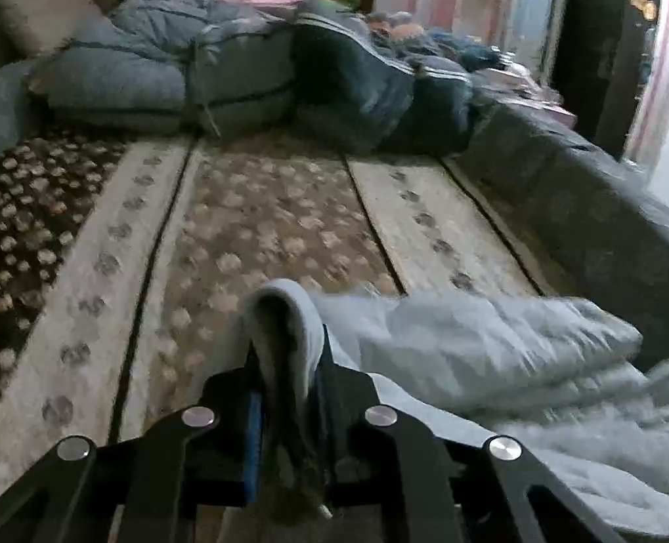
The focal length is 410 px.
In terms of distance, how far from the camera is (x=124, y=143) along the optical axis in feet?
3.308

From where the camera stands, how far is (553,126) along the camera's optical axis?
932 millimetres

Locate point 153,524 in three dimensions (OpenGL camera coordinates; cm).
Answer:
(-2.6, -3.9, -4.8)

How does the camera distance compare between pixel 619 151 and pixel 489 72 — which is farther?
pixel 619 151

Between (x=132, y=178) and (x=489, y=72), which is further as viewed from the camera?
(x=489, y=72)

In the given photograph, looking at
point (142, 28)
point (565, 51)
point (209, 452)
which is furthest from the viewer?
point (565, 51)

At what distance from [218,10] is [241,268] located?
3.680ft

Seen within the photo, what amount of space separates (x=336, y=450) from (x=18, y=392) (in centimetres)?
56.2

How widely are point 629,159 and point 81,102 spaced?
362.8 centimetres

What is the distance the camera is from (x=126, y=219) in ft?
2.445

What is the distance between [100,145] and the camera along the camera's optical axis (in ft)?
3.222

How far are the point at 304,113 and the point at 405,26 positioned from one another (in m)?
0.732

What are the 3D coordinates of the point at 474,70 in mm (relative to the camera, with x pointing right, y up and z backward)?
(570, 767, -1378)

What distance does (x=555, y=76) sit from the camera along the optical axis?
7.035 feet

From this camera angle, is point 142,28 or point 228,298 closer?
point 228,298

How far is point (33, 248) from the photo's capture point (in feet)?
2.050

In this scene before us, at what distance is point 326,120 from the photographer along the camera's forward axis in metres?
1.079

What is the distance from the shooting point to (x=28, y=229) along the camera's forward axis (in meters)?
0.665

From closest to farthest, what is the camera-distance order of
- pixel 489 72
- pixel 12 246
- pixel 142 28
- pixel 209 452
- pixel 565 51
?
pixel 209 452 < pixel 12 246 < pixel 142 28 < pixel 489 72 < pixel 565 51

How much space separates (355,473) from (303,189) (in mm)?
890

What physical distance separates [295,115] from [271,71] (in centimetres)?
15.6

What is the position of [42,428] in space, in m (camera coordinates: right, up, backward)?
(-0.359, -0.211, -0.385)

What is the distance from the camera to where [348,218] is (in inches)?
33.60
